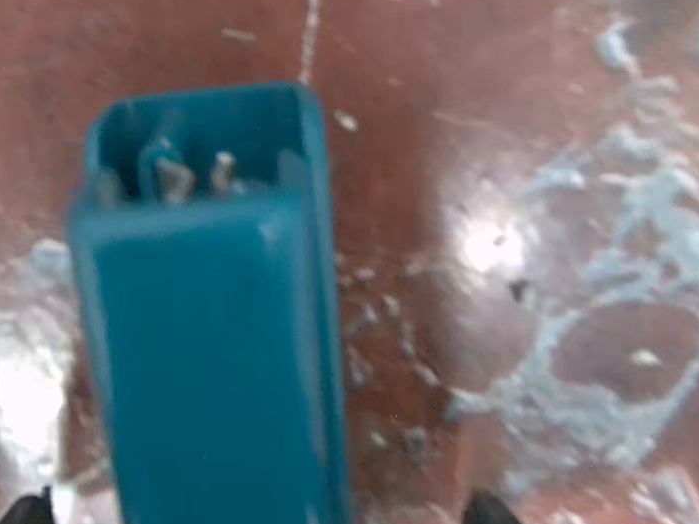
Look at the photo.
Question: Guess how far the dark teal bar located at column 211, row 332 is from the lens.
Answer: 5.6 cm.

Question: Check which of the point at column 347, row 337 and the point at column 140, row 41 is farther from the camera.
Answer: The point at column 347, row 337.

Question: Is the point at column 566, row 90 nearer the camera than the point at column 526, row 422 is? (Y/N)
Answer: Y.

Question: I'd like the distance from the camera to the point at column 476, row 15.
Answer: 8.5 cm.

